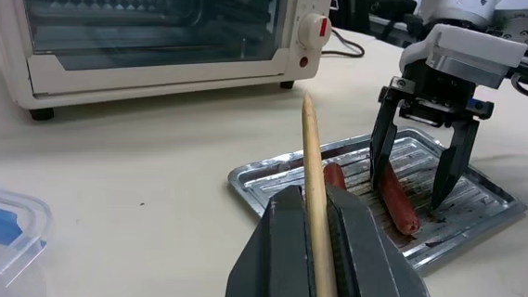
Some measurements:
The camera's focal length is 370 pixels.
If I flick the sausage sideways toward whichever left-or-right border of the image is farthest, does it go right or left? left
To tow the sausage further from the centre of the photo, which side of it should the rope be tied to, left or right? right
